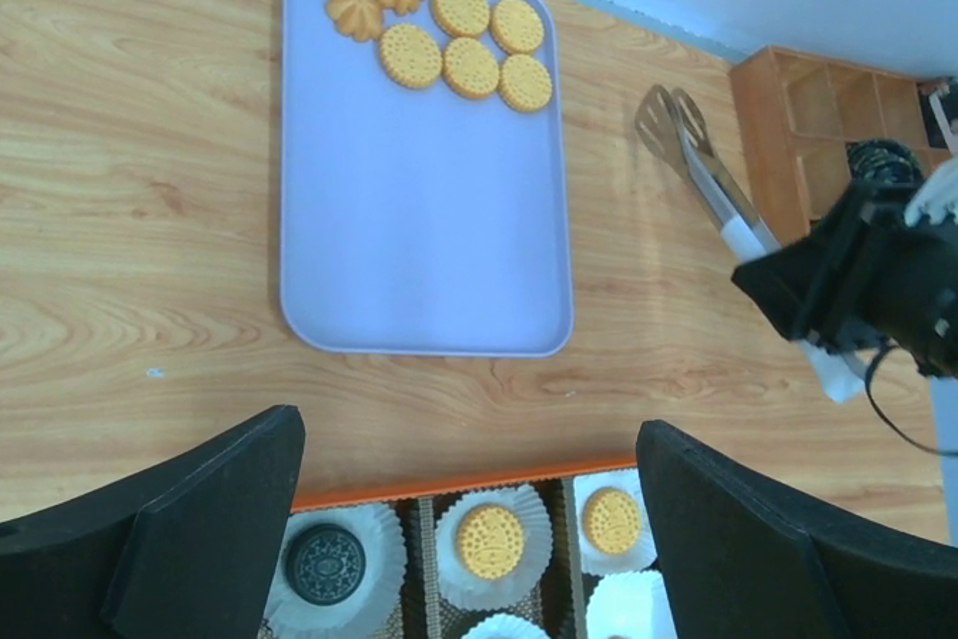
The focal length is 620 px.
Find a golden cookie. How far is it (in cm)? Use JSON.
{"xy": [492, 528], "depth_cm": 41.6}
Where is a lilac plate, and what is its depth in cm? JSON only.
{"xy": [424, 213], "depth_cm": 44.2}
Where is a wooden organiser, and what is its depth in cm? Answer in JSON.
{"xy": [819, 103], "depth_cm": 63.9}
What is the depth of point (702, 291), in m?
0.565
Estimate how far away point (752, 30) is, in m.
0.617
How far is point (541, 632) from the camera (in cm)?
41.7
